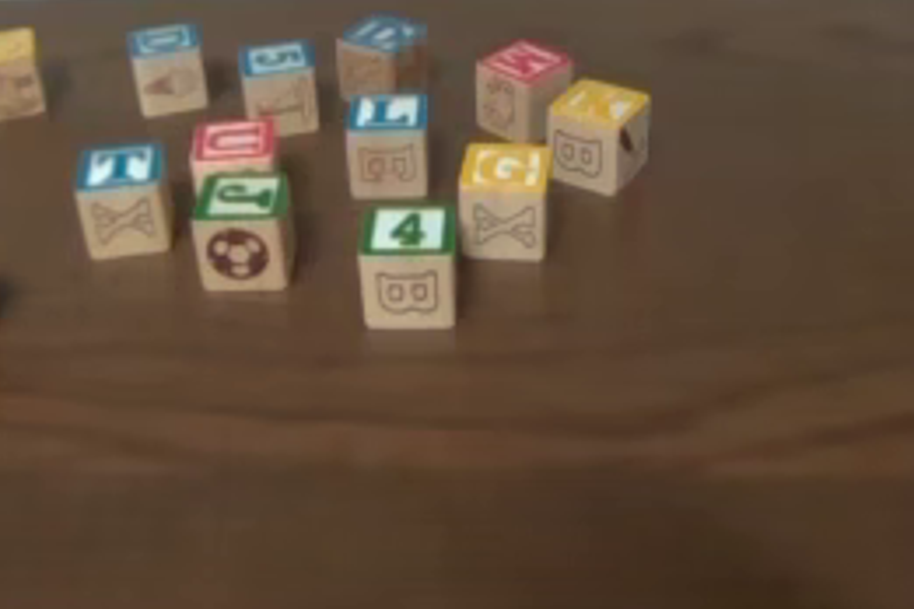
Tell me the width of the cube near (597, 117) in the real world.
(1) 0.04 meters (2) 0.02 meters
1
